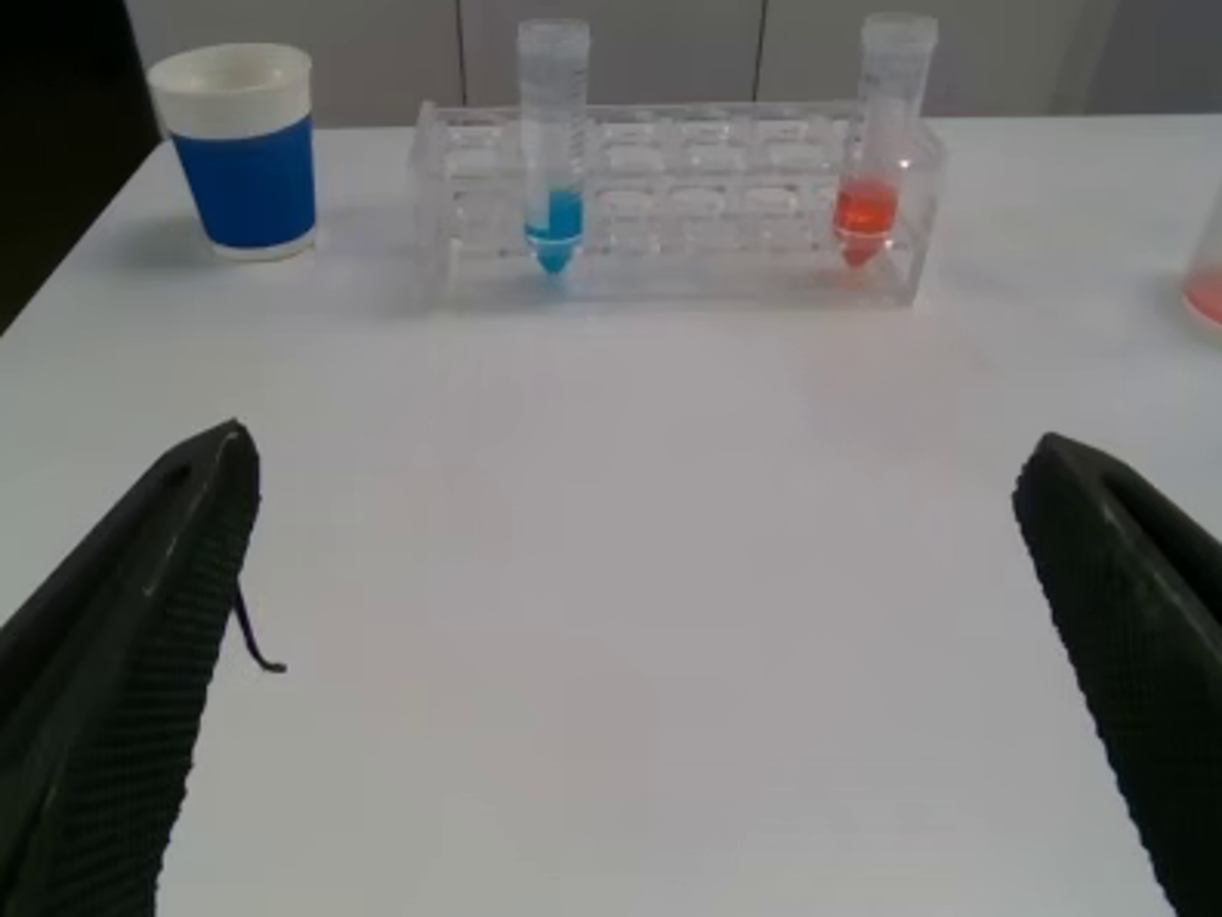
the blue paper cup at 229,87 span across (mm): 65
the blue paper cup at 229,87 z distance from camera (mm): 506
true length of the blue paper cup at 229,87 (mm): 107
